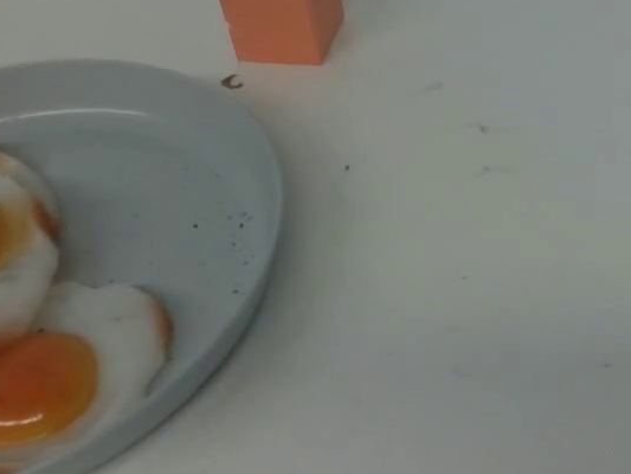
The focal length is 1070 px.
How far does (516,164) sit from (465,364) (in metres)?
0.086

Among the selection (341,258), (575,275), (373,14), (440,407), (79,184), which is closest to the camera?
(440,407)

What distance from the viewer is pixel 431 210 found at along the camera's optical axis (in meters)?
0.346

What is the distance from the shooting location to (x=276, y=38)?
41.0 centimetres

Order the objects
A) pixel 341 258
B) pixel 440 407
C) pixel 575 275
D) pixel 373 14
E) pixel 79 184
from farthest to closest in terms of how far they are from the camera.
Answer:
pixel 373 14
pixel 79 184
pixel 341 258
pixel 575 275
pixel 440 407

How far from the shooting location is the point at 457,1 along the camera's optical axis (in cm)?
43.0

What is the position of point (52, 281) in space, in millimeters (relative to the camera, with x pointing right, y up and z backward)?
(-81, -14, -349)

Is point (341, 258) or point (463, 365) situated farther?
point (341, 258)

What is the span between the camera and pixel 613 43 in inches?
15.47

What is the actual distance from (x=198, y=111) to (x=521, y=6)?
136 millimetres

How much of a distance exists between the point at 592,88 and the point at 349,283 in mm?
121

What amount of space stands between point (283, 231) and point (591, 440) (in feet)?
0.411

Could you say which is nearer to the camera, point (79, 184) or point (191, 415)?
point (191, 415)

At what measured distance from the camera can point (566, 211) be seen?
33.4cm

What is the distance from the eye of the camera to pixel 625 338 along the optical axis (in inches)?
11.61

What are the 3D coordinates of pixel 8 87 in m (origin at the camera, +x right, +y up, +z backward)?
(-0.110, 0.054, -0.408)

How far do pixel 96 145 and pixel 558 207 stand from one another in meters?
0.167

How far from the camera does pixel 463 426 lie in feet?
0.934

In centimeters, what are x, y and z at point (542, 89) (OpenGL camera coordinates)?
(8.2, 5.3, -38.0)

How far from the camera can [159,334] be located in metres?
0.319

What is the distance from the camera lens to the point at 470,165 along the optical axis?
14.10 inches

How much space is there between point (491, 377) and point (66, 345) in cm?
12.1

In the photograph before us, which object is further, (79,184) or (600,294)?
(79,184)
